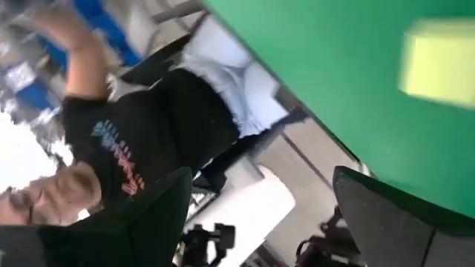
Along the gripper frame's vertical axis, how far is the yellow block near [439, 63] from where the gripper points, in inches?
Up by 1.9 in
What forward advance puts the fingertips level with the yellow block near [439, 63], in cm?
About 1.0 cm
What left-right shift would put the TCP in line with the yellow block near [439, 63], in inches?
Right by 3.0 in
